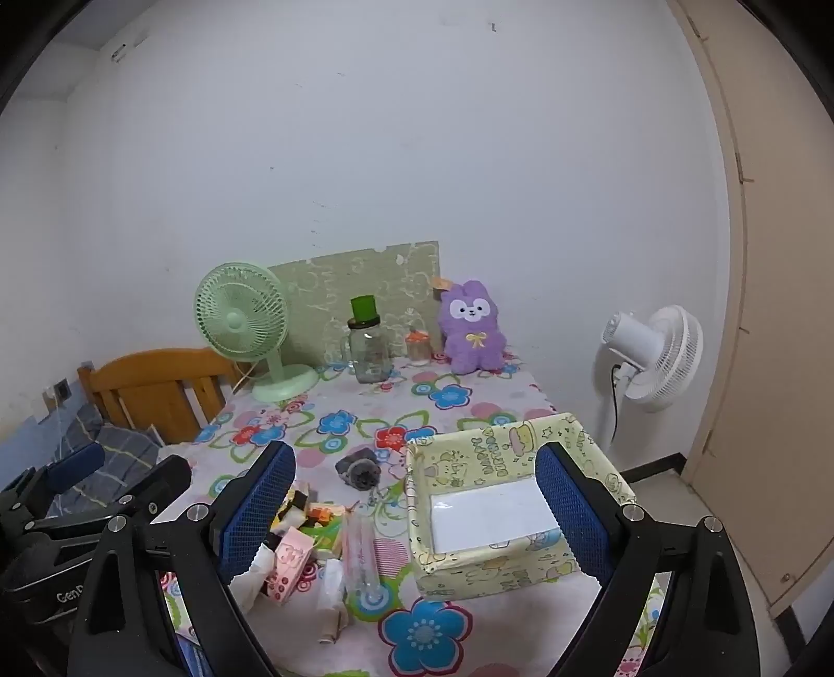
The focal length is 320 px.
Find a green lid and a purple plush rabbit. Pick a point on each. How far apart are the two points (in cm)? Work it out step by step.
Green lid: at (363, 306), depth ≈ 65.8 cm
Purple plush rabbit: at (467, 321), depth ≈ 69.0 cm
Gap across the image ≈ 22.3 cm
Depth gap = 69.0 - 65.8 = 3.2 cm
Total distance = sqrt(gap across the image^2 + depth gap^2) = sqrt(22.3^2 + 3.2^2) = 22.5 cm
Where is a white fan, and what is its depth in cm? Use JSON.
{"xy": [661, 351], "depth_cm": 61.4}
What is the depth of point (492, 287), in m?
0.773
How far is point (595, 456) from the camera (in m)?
0.275
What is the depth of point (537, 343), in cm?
82.9
